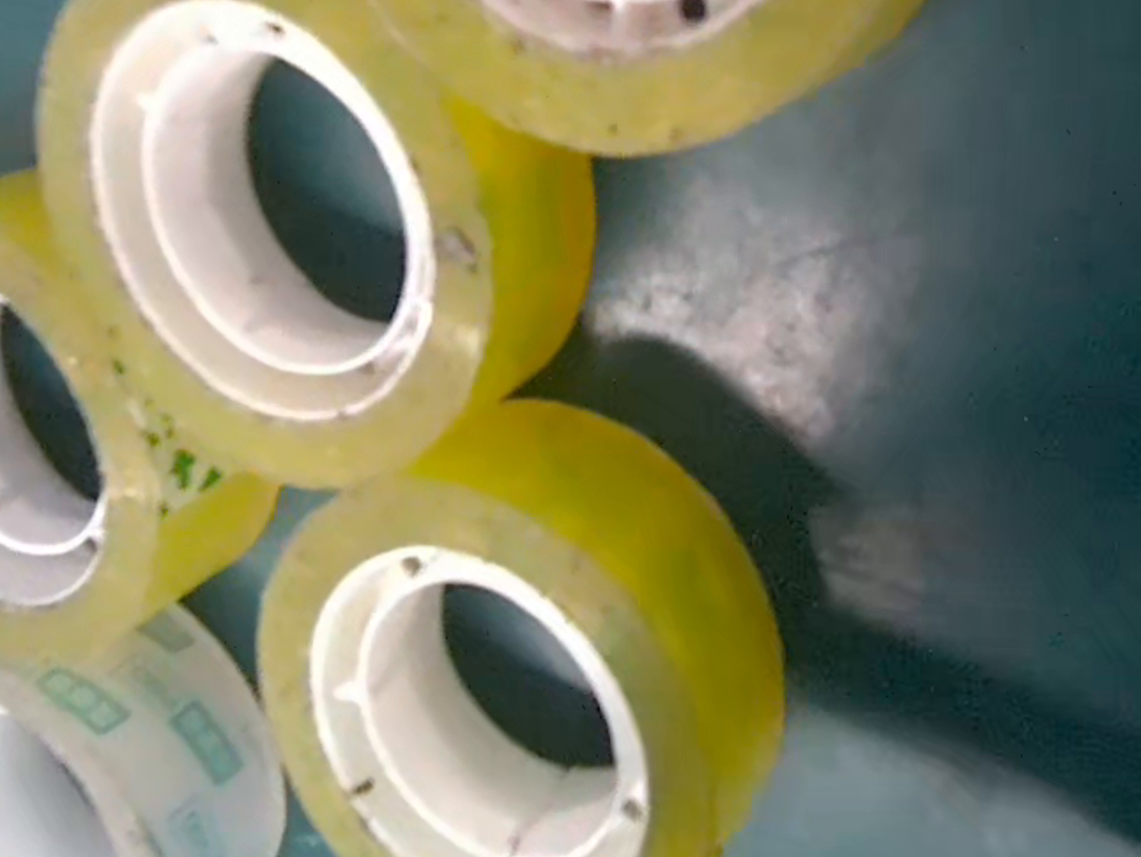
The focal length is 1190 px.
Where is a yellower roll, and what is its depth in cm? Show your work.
Pixel: (545, 509)
Endpoints: (290, 545), (751, 808)
Size in the image = √((751 − 290)² + (808 − 545)²) = 531 px
True size ≈ 4.8 cm
Distance from the camera = focal length × true size / size in the image = 1190 × 4.8 / 531 = 10.8 cm
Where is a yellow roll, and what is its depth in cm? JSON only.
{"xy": [38, 567], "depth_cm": 12.8}
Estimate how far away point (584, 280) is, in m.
0.110
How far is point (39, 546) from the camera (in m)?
0.129
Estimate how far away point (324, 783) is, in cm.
11.7
